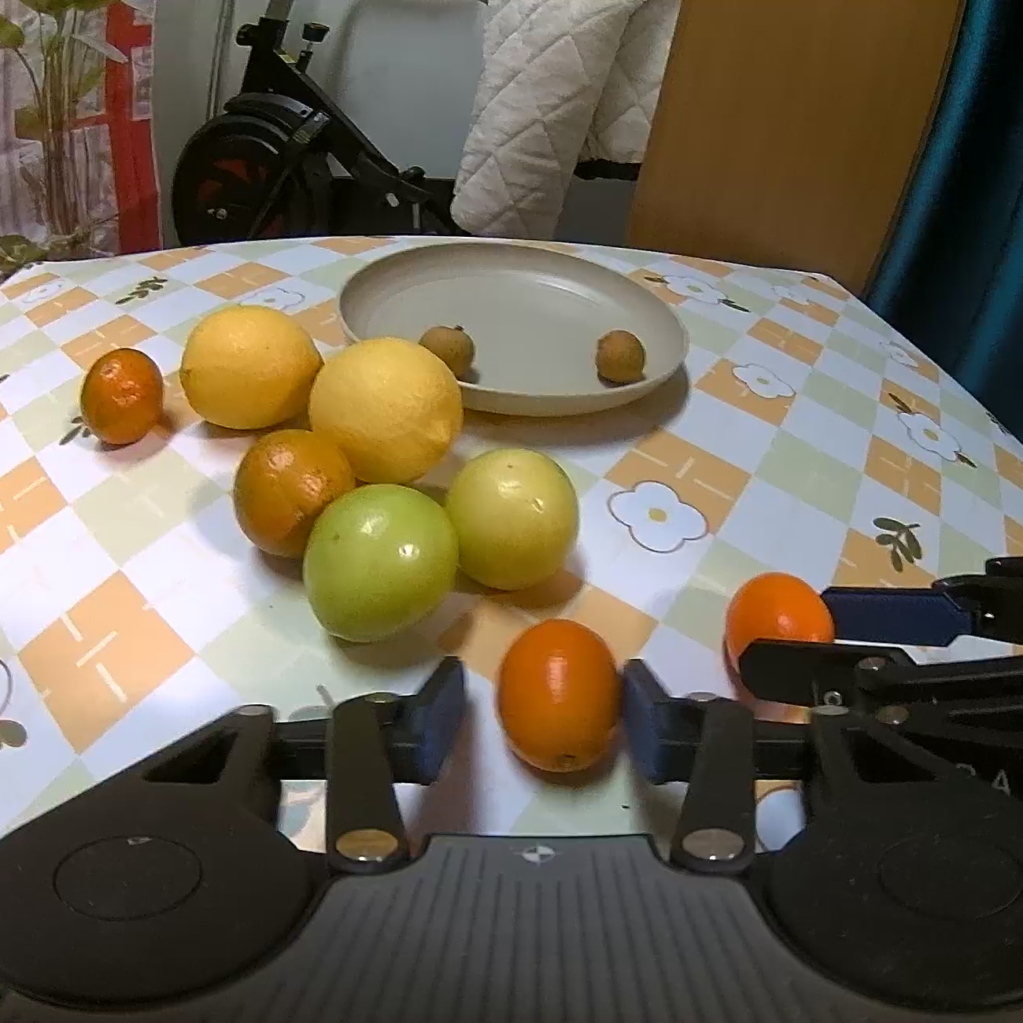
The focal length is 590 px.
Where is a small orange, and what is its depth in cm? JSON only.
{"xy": [559, 690], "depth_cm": 13.9}
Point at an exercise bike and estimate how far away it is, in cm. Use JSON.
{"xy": [252, 171], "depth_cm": 95.5}
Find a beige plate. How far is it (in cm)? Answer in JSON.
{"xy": [533, 310], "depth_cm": 34.9}
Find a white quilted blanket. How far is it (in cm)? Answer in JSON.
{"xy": [572, 72], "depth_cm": 60.9}
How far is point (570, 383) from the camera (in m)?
0.298
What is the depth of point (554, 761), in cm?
14.0
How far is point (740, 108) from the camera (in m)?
0.511
